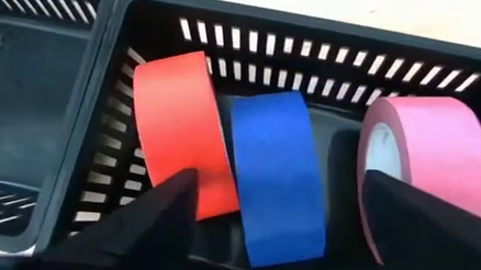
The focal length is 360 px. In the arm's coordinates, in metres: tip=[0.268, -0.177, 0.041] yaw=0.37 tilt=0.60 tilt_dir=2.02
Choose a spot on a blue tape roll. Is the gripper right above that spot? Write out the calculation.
Blue tape roll: at (280, 190)
Going straight down, the gripper lands at: (285, 186)
Offset right in the picture: about -0.002 m
Offset up in the picture: about -0.002 m
Picture right, in the arm's axes = (cos(yaw), sin(yaw)) = (cos(0.37), sin(0.37)) = (0.932, 0.362)
Picture up, in the arm's axes = (-sin(yaw), cos(yaw)) = (-0.362, 0.932)
Move = offset right * picture right + offset up * picture up = -0.002 * (0.932, 0.362) + (-0.002) * (-0.362, 0.932) = (-0.001, -0.003) m
New position = tip + move = (0.268, -0.177) + (-0.001, -0.003) = (0.267, -0.180) m
Length of the move = sqrt((-0.001)^2 + (-0.003)^2) = 0.003 m
Lined up (within 0.02 m)? 0.003 < 0.02, so yes
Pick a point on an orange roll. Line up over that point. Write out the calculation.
Orange roll: at (178, 122)
Going straight down, the gripper lands at: (285, 186)
Offset right in the picture: about -0.032 m
Offset up in the picture: about 0.019 m
Picture right, in the arm's axes = (cos(yaw), sin(yaw)) = (cos(0.37), sin(0.37)) = (0.932, 0.362)
Picture up, in the arm's axes = (-sin(yaw), cos(yaw)) = (-0.362, 0.932)
Move = offset right * picture right + offset up * picture up = -0.032 * (0.932, 0.362) + 0.019 * (-0.362, 0.932) = (-0.037, 0.006) m
New position = tip + move = (0.268, -0.177) + (-0.037, 0.006) = (0.231, -0.171) m
Length of the move = sqrt((-0.037)^2 + 0.006^2) = 0.037 m
Already lined up (within 0.02 m)? 0.037 >= 0.02, so no
